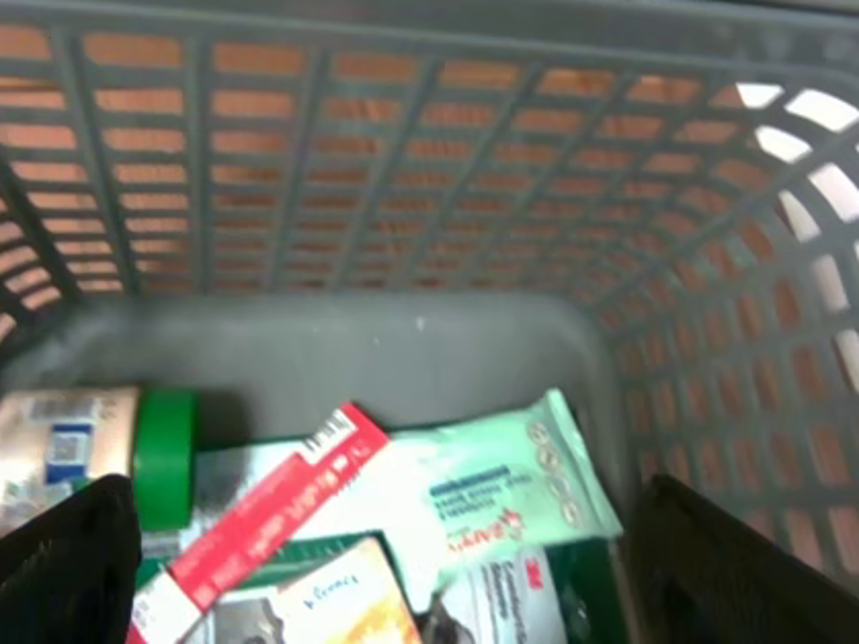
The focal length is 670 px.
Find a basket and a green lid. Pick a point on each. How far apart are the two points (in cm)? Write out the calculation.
Basket: pixel (628, 175), depth ≈ 29.8 cm
Green lid: pixel (167, 409), depth ≈ 30.0 cm
Difference across the image ≈ 23.2 cm
Depth difference = 30.0 − 29.8 = 0.2 cm
Straight-line distance = √(difference across the image² + depth difference²) = √(23.2² + 0.2²) = 23.2 cm
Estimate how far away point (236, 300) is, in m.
0.377
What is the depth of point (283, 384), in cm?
37.5
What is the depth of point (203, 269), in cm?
34.2
